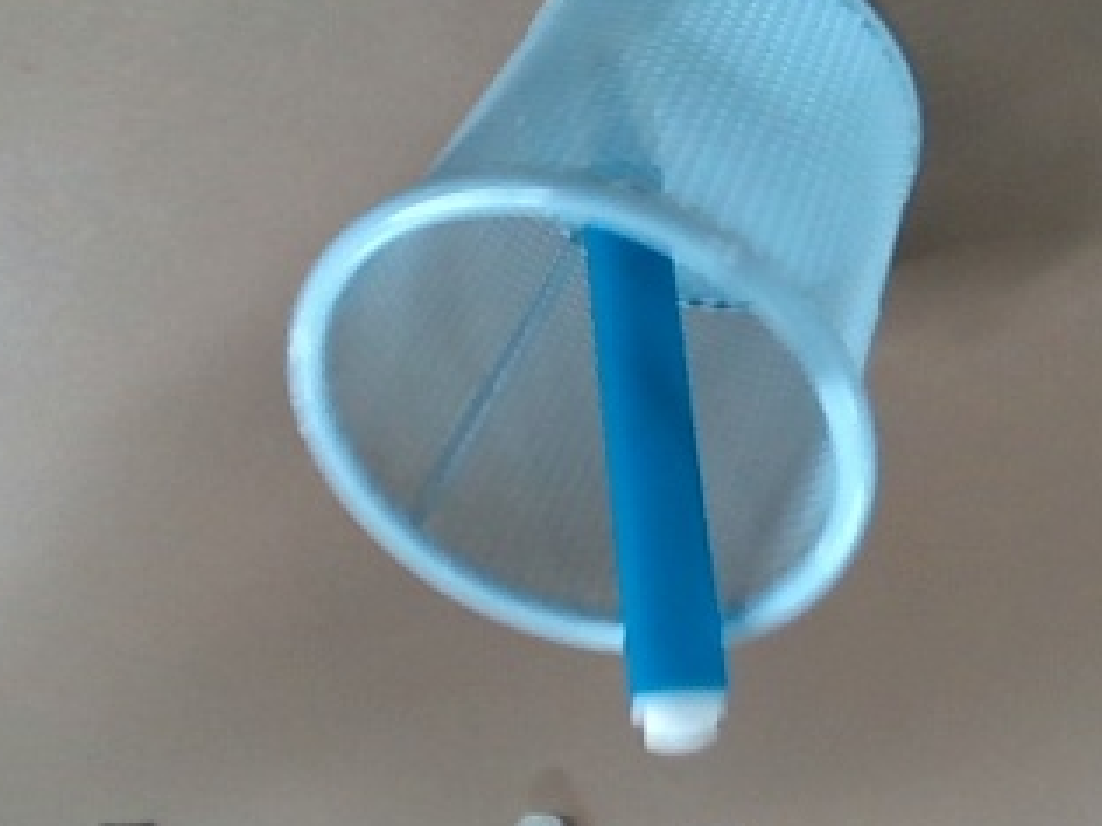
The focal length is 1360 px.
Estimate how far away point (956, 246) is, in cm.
26.8
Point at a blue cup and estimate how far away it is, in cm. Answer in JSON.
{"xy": [442, 313], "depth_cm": 24.4}
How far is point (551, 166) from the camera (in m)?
0.18
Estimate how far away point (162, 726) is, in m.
0.51
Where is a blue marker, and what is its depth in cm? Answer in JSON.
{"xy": [652, 484], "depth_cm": 21.4}
